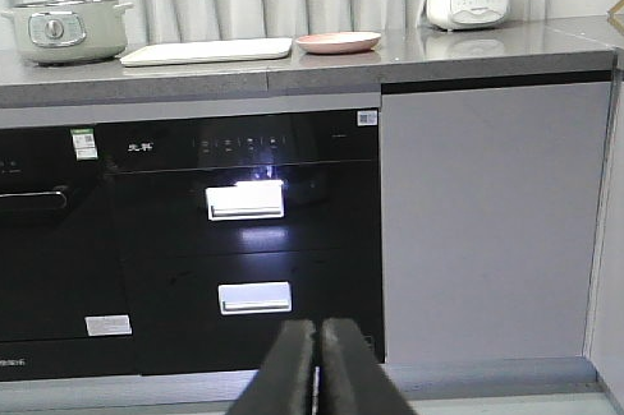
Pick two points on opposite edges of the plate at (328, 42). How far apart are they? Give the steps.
Real span ~ 18.2 cm
Opposite edges: (297, 42), (377, 42)
Span in pixels = 377 - 297 = 80 px
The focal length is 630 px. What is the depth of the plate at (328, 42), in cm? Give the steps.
Distance from the camera = focal length * real span / span in pixels = 630 * 18.2 / 80 = 143.3 cm
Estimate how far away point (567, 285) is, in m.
1.455
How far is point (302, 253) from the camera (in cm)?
143.1
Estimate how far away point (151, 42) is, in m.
1.894
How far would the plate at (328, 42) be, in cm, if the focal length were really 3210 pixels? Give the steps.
Distance from the camera = focal length * real span / span in pixels = 3210 * 18.2 / 80 = 730.3 cm
